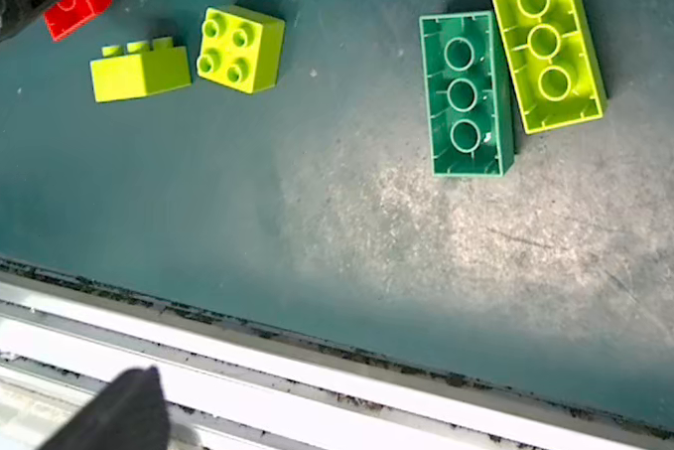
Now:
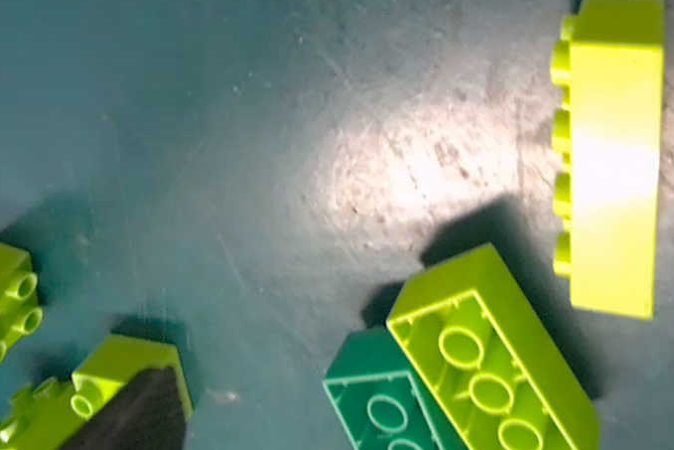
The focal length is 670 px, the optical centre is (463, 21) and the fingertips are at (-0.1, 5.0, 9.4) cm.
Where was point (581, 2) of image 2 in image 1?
out of view
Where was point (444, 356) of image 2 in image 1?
[518, 5]
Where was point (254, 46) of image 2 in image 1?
out of view
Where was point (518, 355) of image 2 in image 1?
[574, 10]
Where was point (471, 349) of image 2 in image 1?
[540, 2]
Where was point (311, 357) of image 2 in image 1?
[393, 39]
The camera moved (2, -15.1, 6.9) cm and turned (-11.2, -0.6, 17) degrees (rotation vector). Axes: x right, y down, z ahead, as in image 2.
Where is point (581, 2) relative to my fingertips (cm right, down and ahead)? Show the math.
Same point in image 1: out of view, so can't triangulate
Depth by eye: about 15.8 cm
Right of the camera = (x - centre x) * depth / focal length = (581 - 463) * 15.8 / 670 = 2.8 cm
Down from the camera = (y - centre y) * depth / focal length = (2 - 21) * 15.8 / 670 = -0.4 cm
Offset = (right, down, depth) - fingertips = (2.8, -0.4, 15.8) - (-0.1, 5.0, 9.4) = (2.9, -5.4, 6.4) cm
Would the fingertips close on that exact spot? no
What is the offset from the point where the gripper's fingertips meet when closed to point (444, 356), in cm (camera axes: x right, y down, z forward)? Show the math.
Same point in image 1: (518, 5)
Lens distortion: small
With the camera's turn undone = (518, 5) rotated by (11.2, 0.6, -17) degrees = (500, -144)
Shift in y = -144 - 356 = -500 px
Pixels from centre = -144 - 21 = -165 px
Depth = (focal length * move down - pixels from centre * move ahead) / shift = (670 * (-15.1) - (-165) * 6.9) / (-500) = (-10117 - (-1138.5)) / (-500) = -8978.5 / (-500) = 18.0 cm
Right of the camera: about -0.5 cm
Down from the camera: about 8.4 cm
Offset = (right, down, depth) - fingertips = (-0.5, 8.4, 18.0) - (-0.1, 5.0, 9.4) = (-0.4, 3.4, 8.6) cm
Would the fingertips close on that exact spot? no
